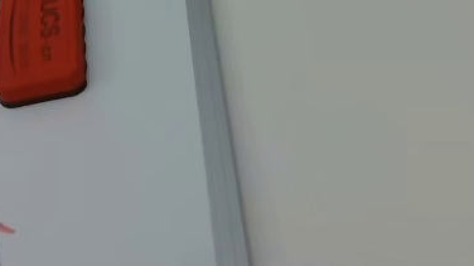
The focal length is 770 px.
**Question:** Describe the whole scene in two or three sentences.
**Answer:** A white board with a gray edge strip fills the left part of the view, with a red eraser on it in the top left corner and a small red mark near the left edge. To the right of the strip is a plain, pale off-white surface with nothing on it. The picture is a little blurry.

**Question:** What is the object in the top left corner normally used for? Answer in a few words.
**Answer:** Wiping marks off a whiteboard

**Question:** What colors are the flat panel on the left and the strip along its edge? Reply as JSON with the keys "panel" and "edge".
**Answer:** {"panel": "white", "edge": "gray"}

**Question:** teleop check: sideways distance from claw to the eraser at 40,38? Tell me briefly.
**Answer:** Maybe 5.1 inches to the left.

